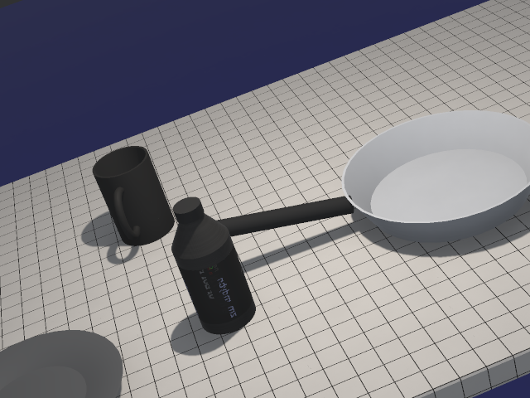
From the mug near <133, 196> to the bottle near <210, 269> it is 0.243 m.
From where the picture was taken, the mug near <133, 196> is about 1.156 m away.
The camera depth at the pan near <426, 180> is 1.133 m.
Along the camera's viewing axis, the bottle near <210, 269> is 0.953 m out.
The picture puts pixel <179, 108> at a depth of 3.386 m.
